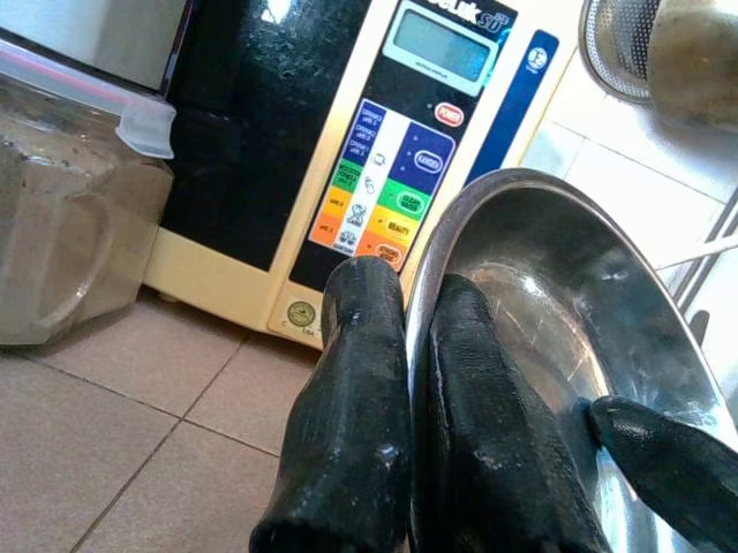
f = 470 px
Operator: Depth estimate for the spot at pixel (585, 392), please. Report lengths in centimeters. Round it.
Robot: 19cm
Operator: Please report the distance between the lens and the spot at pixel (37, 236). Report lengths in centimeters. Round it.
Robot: 21cm
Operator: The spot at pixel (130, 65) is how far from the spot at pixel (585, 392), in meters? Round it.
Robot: 0.28m
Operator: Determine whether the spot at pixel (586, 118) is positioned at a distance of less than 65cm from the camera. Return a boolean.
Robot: true
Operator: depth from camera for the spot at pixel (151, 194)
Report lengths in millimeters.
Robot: 269mm
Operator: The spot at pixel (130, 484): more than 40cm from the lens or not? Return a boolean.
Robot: false
